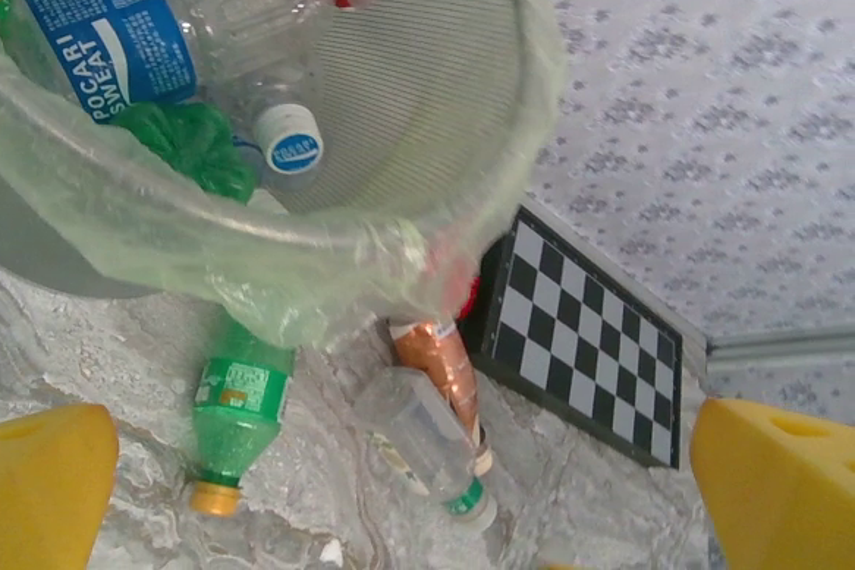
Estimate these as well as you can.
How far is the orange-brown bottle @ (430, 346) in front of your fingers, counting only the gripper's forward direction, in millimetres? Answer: Roughly 322 mm.
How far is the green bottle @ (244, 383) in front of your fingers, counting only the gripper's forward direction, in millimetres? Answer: Roughly 224 mm.
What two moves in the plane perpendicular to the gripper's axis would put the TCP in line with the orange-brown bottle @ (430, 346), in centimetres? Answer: Right: 3 cm / down: 23 cm.
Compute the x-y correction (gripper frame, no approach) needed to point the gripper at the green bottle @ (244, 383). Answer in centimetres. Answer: Left: 10 cm / down: 19 cm.
